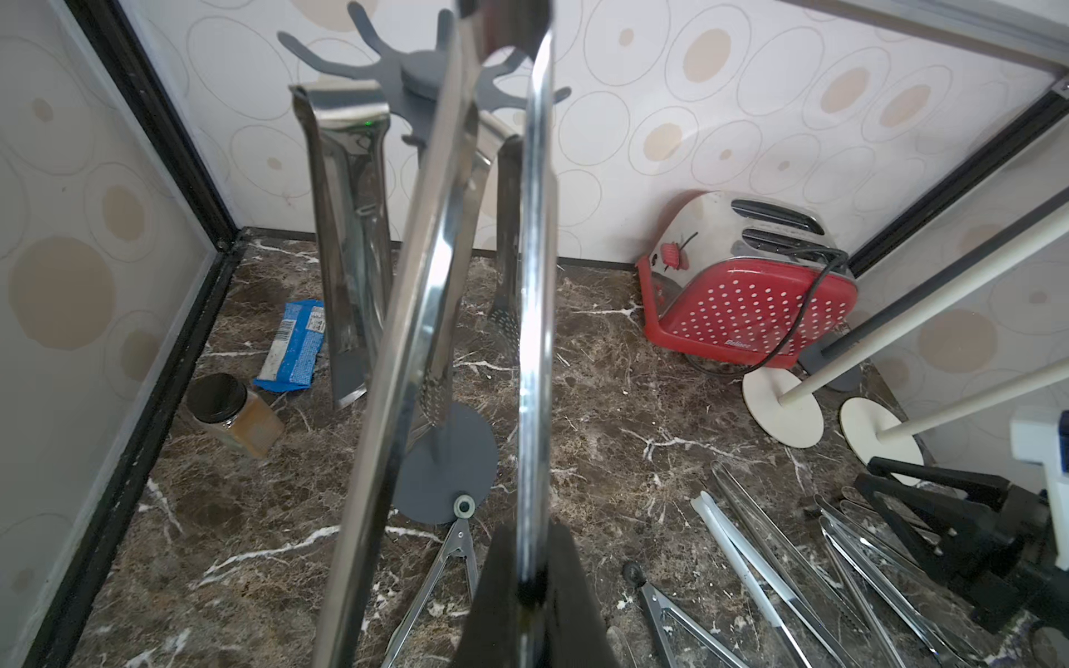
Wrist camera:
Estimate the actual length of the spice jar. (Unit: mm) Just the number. 99
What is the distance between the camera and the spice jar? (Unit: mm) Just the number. 345
